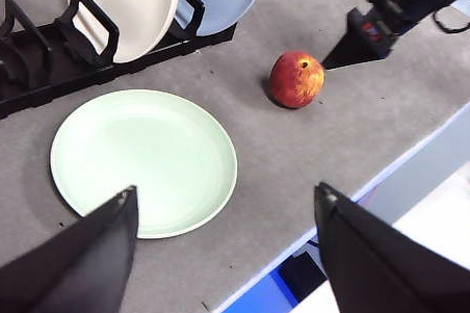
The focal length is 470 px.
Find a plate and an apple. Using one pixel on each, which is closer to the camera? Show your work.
Plate: pixel (151, 140), depth ≈ 55.2 cm
Apple: pixel (296, 75), depth ≈ 61.8 cm
Depths: 55.2 < 61.8
Closer: plate
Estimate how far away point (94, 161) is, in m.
0.514
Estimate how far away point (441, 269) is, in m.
0.085
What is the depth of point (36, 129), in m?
0.531
